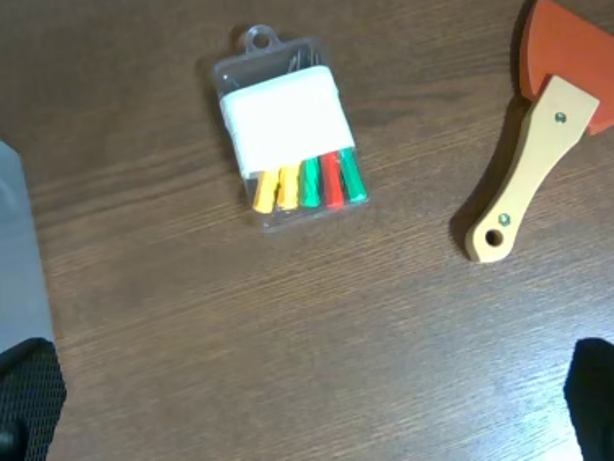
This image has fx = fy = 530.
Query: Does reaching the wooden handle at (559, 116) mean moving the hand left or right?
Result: Right
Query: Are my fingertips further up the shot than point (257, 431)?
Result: Yes
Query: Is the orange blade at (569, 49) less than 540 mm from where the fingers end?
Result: Yes
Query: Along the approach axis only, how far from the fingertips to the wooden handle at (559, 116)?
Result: 9.7 in
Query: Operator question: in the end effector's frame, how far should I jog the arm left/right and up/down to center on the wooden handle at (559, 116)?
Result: Right 6.2 in, down 1.4 in
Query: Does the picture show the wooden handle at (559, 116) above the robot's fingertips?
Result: Yes
